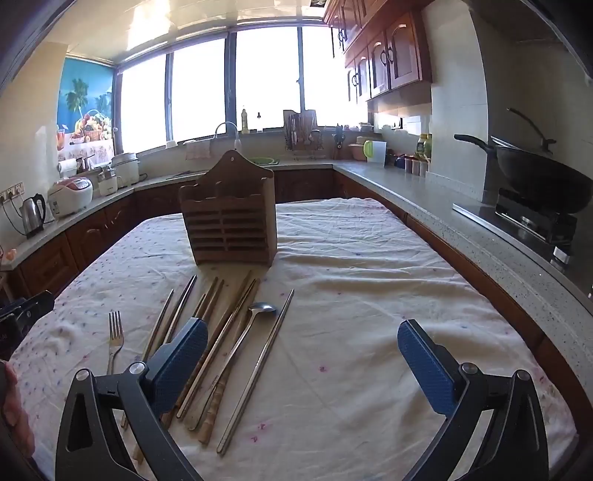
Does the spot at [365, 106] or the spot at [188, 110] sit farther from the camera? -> The spot at [188, 110].
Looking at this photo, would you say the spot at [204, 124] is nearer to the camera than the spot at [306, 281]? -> Nope.
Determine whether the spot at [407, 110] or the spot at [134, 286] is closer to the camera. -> The spot at [134, 286].
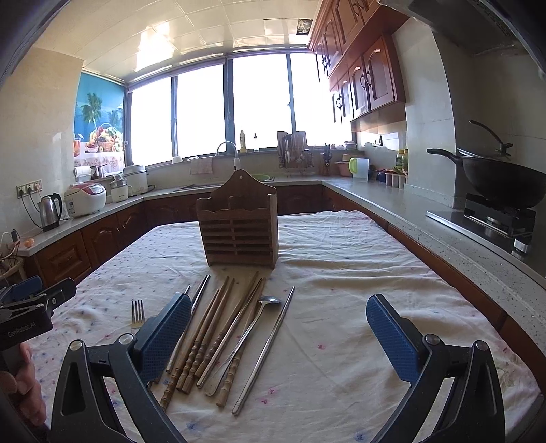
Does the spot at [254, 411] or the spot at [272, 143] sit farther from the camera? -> The spot at [272, 143].
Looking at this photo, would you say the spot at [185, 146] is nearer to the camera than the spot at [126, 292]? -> Nope.
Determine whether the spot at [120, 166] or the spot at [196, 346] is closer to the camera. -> The spot at [196, 346].
